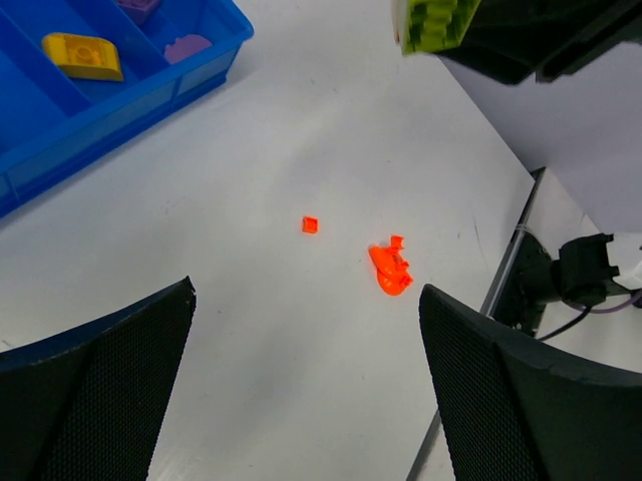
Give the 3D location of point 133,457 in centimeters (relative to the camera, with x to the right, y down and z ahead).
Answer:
(-4.9, 5.7, 10.3)

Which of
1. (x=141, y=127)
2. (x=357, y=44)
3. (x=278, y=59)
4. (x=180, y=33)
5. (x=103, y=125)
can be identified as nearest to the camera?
(x=103, y=125)

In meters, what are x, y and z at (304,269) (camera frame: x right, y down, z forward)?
(-0.017, 0.029, 0.440)

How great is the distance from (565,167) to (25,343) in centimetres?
87.2

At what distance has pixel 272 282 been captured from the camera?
416 millimetres

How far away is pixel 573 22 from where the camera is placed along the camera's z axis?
19.0 cm

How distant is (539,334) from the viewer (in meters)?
0.635

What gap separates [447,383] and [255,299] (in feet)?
0.999

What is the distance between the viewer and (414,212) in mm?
556

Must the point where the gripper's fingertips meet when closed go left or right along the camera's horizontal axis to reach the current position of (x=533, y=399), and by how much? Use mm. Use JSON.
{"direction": "right", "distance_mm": 44}

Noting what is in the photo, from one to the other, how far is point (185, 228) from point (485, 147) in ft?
1.805

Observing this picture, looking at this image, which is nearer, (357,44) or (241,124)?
(241,124)

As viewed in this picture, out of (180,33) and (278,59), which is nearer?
(180,33)

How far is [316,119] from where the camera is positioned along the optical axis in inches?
20.10

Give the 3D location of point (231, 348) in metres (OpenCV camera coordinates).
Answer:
(-0.085, 0.101, 0.375)

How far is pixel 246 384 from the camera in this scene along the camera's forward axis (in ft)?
1.224

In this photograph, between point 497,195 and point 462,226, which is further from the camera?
point 497,195

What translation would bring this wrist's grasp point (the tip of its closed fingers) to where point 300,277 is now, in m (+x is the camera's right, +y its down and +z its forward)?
(-0.015, 0.020, 0.285)

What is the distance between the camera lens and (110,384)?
3.60 inches

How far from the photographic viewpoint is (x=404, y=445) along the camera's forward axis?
1.454 feet

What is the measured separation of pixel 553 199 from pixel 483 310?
33.3cm

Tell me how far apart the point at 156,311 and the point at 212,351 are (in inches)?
10.51

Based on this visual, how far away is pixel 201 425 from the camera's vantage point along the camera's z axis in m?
0.344

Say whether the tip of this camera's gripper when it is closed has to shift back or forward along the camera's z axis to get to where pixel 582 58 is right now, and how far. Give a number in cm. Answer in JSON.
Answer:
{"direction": "forward", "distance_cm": 6.2}

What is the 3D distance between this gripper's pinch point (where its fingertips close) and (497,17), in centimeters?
17.8

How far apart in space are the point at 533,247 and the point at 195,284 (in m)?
0.561

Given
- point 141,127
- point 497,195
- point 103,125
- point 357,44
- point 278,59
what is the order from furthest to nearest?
point 497,195, point 357,44, point 278,59, point 141,127, point 103,125
